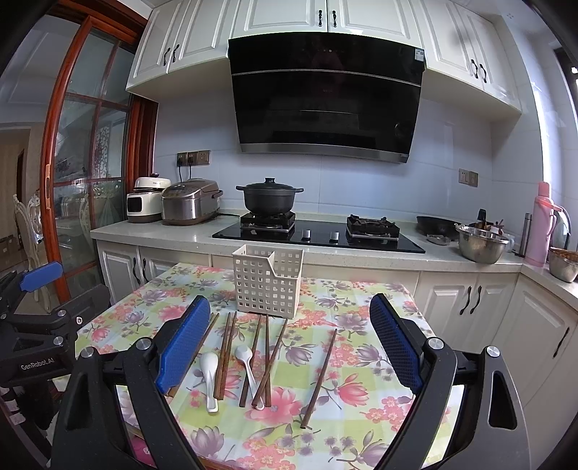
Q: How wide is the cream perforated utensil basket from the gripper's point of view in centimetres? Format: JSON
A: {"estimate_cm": 14.6}
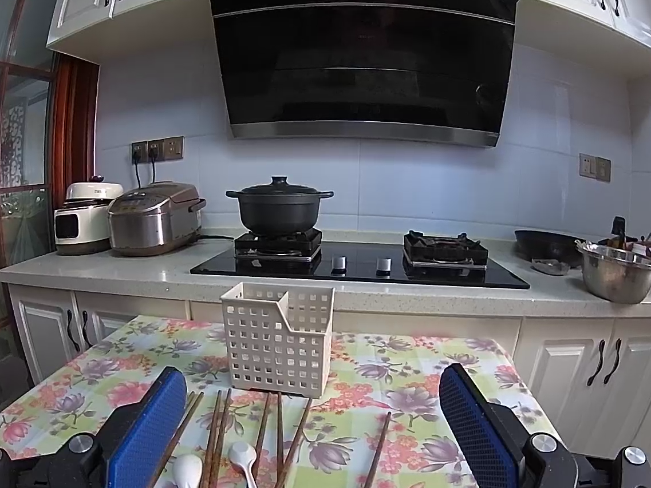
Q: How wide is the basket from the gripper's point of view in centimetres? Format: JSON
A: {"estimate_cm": 14.7}
